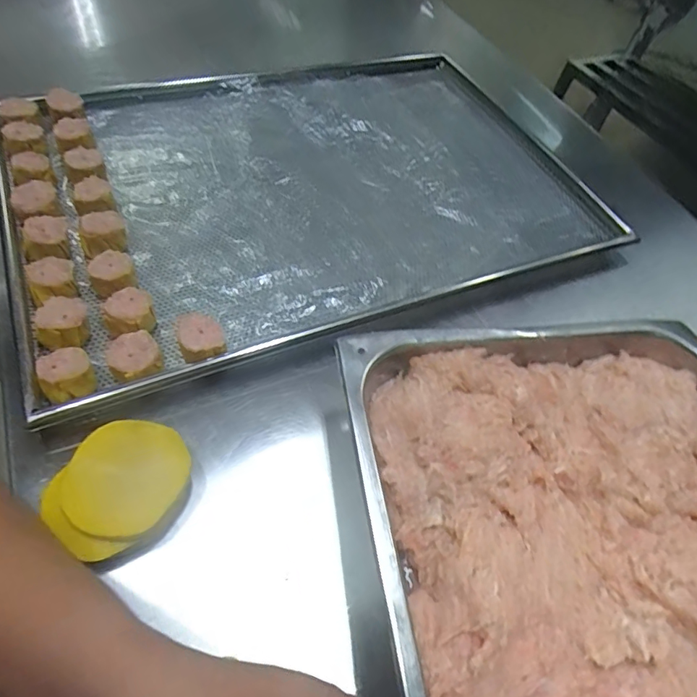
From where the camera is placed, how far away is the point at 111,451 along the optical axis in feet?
1.074

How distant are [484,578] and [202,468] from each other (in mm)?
211

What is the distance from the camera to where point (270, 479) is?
1.264ft

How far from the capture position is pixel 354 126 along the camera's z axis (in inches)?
24.68

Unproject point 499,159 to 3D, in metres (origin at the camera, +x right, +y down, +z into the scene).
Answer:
(0.200, -0.251, 0.644)

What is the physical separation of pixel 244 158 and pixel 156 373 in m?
0.315

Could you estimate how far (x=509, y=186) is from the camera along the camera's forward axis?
615 mm

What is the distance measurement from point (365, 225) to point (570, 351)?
250mm

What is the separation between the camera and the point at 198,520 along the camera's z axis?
365 millimetres

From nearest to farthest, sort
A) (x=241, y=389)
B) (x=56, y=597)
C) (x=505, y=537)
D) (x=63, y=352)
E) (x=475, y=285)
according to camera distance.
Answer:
(x=56, y=597) → (x=505, y=537) → (x=63, y=352) → (x=241, y=389) → (x=475, y=285)

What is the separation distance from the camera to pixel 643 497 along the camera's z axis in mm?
340

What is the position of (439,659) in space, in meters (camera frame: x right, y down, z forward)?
(0.052, 0.178, 0.280)

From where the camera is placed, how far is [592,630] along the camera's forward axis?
0.294 meters

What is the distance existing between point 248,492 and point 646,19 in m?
1.509

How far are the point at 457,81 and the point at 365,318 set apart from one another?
1.722ft

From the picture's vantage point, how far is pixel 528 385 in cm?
37.9

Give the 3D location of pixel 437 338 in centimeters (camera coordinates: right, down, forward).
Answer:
(6.9, -0.8, 37.4)

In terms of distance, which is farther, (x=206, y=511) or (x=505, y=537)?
(x=206, y=511)

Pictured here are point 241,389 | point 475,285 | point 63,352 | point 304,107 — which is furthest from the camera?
point 304,107

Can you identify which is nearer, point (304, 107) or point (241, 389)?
point (241, 389)

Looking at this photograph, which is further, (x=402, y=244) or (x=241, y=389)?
(x=402, y=244)

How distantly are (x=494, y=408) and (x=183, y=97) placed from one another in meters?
0.545

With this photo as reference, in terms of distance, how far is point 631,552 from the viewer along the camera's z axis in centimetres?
32.5
